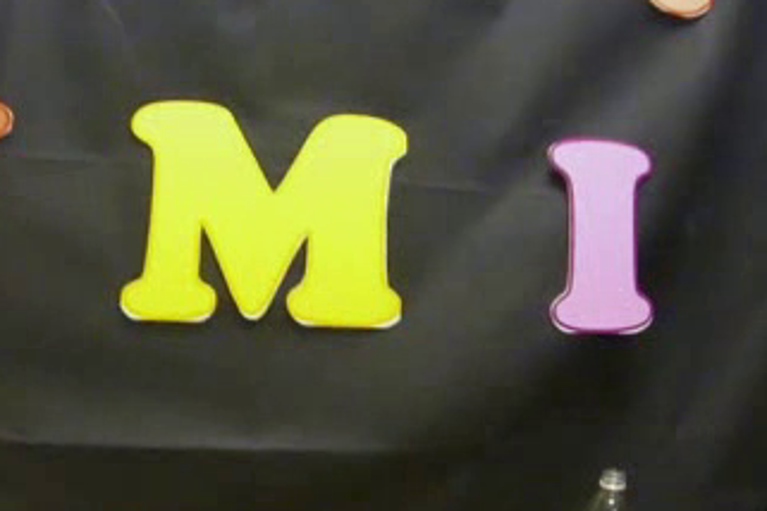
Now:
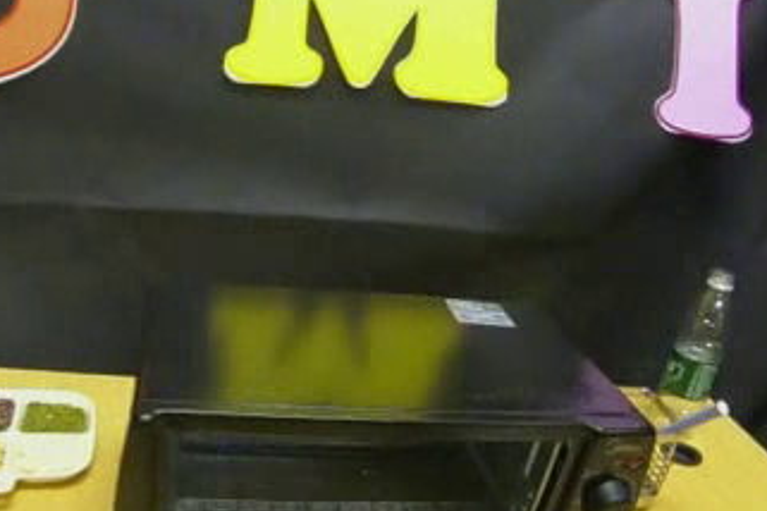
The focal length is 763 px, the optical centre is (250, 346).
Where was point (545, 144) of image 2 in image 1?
[440, 358]
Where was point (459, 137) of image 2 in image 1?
[354, 359]
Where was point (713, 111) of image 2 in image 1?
[610, 304]
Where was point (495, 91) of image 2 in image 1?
[388, 312]
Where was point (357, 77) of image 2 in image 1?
[250, 308]
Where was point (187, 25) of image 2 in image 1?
[85, 260]
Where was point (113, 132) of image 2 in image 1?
[17, 363]
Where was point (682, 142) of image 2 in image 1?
[580, 339]
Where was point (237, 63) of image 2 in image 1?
[134, 300]
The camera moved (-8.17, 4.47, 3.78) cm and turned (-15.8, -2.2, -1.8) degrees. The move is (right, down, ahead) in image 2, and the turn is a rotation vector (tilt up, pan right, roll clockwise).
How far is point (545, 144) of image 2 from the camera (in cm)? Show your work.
In image 1: (440, 358)
Lens distortion: too large to triangulate
Depth by eye ≈ 81.9 cm
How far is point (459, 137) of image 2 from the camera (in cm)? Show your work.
In image 1: (354, 359)
Lens distortion: too large to triangulate
Depth by eye ≈ 81.4 cm
